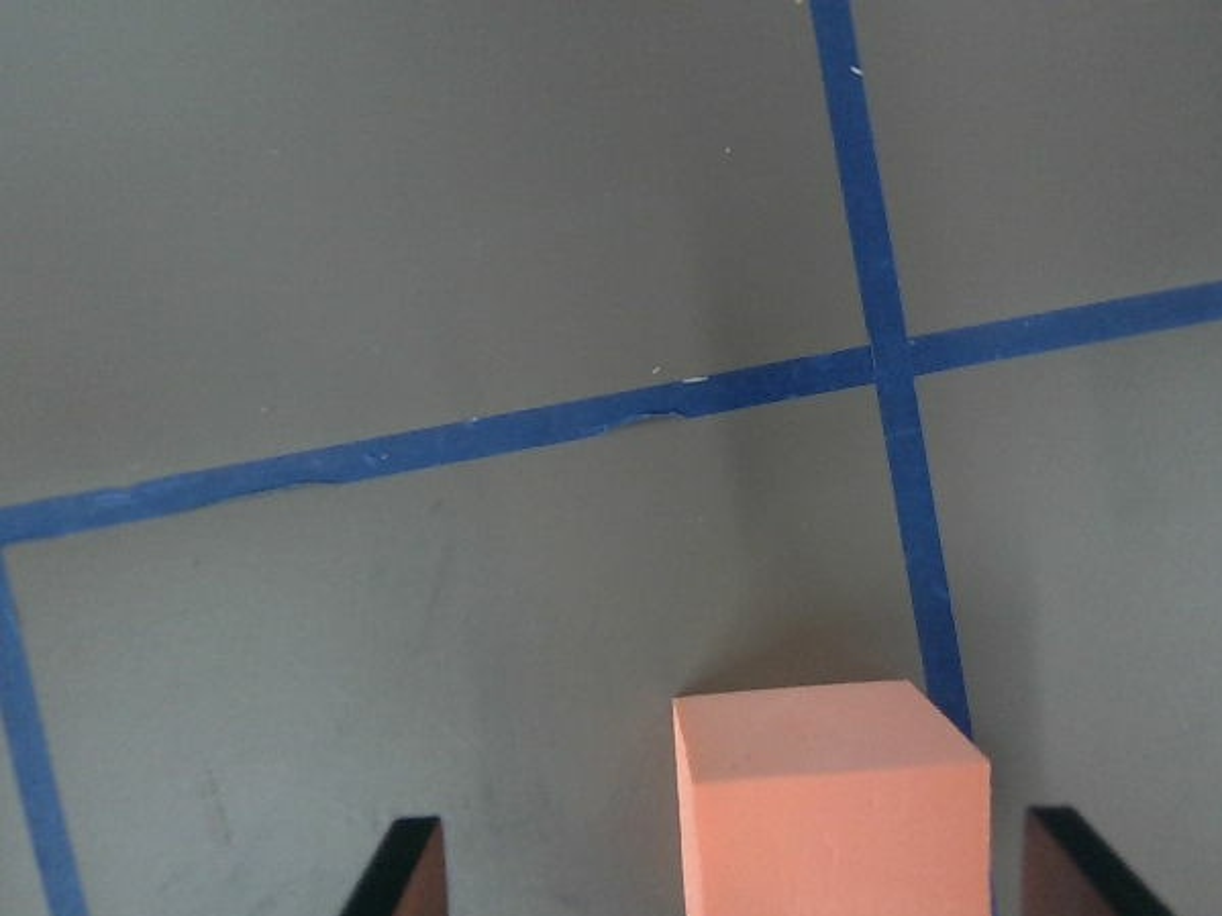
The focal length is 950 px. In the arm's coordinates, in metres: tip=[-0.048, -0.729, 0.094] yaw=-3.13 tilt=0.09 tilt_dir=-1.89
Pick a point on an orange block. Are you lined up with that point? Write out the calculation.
Orange block: at (831, 800)
Going straight down, the gripper lands at: (715, 786)
Gap right in the picture: about 0.023 m
Gap up in the picture: about -0.003 m
Picture right, in the arm's axes = (cos(yaw), sin(yaw)) = (cos(-3.13), sin(-3.13)) = (-1.000, -0.012)
Picture up, in the arm's axes = (-sin(yaw), cos(yaw)) = (0.012, -1.000)
Move = gap right * picture right + gap up * picture up = 0.023 * (-1.000, -0.012) + (-0.003) * (0.012, -1.000) = (-0.023, 0.003) m
New position = tip + move = (-0.048, -0.729) + (-0.023, 0.003) = (-0.071, -0.726) m
Length of the move = sqrt((-0.023)^2 + 0.003^2) = 0.023 m
Lined up (within 0.02 m)? 0.023 >= 0.02, so no
